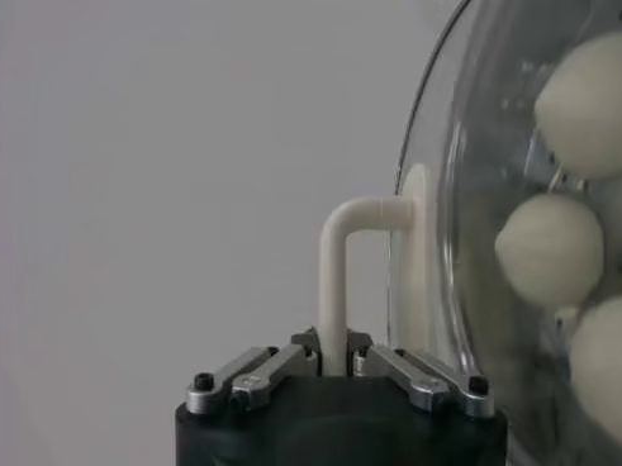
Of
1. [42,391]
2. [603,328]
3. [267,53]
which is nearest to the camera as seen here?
[603,328]

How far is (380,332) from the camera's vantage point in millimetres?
537

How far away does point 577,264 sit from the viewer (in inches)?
10.36

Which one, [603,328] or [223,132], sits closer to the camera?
[603,328]

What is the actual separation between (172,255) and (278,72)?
11.17 inches

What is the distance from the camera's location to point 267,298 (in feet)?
1.741

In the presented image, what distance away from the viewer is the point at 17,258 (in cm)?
51.3

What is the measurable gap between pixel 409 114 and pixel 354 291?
0.819 ft

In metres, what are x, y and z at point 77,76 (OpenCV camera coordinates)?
(-0.312, -0.209, 0.556)

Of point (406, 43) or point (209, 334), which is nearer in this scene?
point (209, 334)

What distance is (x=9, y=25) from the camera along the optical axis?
1.831ft

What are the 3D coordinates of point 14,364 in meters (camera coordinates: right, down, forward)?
(-0.354, 0.156, 0.494)

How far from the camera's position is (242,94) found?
56.7cm

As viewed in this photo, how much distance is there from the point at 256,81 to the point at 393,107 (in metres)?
0.191

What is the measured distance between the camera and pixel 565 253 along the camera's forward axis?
26.1 centimetres

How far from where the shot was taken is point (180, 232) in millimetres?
535

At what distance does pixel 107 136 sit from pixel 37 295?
0.218m
